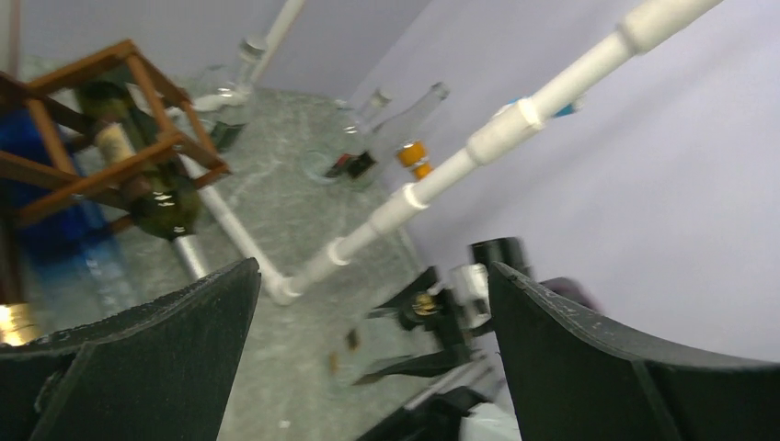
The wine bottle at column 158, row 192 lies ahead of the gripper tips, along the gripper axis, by 204 millimeters.
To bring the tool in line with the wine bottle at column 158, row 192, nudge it left.
